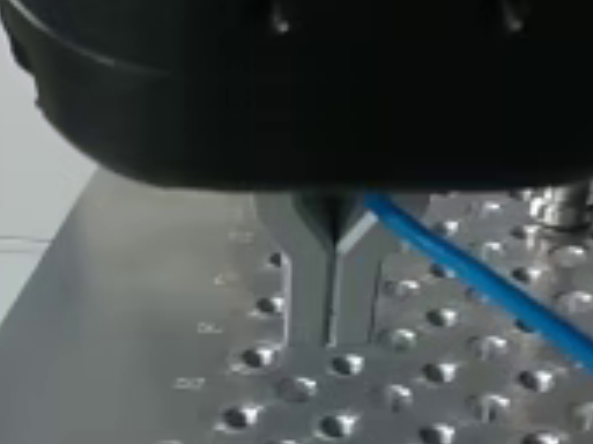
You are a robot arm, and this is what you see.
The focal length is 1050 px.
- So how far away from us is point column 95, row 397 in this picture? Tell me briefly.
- Somewhere near 22.1 cm.
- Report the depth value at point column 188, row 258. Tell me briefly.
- Point column 188, row 258 sits about 26.6 cm away.
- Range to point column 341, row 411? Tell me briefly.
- Somewhere near 21.7 cm.
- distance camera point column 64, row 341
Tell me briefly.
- Its depth is about 23.8 cm.
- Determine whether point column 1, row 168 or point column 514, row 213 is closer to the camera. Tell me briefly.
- Point column 514, row 213 is closest.
